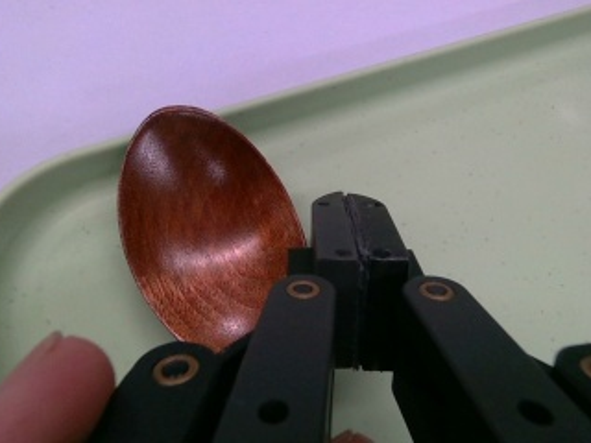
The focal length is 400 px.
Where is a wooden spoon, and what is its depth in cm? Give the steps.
Position in the image: (211, 229)
Opposite edges: (131, 268), (274, 173)
Size in the image = √((274 - 131)² + (268 - 173)²) = 172 px
True size ≈ 4.3 cm
Distance from the camera = focal length · true size / size in the image = 400 · 4.3 / 172 = 10.0 cm
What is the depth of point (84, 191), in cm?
11.0
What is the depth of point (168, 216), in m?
0.103
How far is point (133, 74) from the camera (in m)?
0.137
